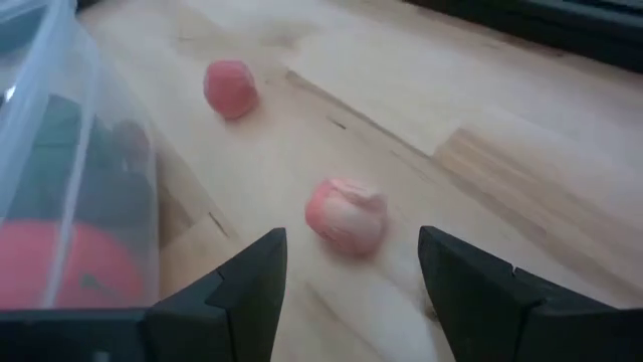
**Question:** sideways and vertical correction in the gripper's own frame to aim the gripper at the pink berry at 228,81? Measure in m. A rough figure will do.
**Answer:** You'd move 0.06 m to the left and 0.04 m up.

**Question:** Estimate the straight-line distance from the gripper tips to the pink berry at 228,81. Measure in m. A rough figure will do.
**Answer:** About 0.13 m straight-line.

